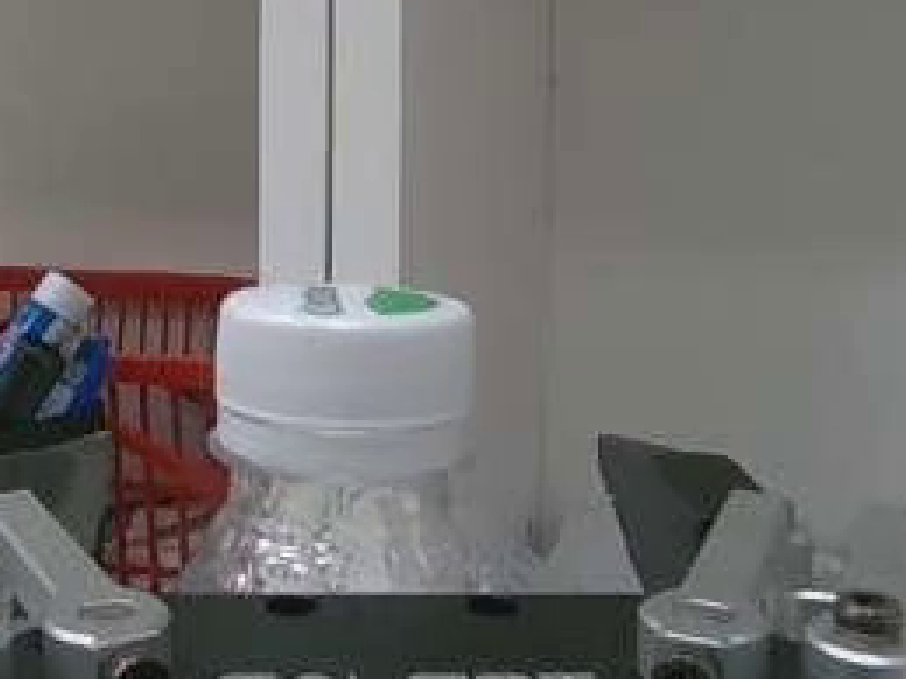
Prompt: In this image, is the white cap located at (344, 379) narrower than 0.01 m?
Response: no

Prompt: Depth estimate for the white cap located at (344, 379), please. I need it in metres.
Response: about 0.160 m

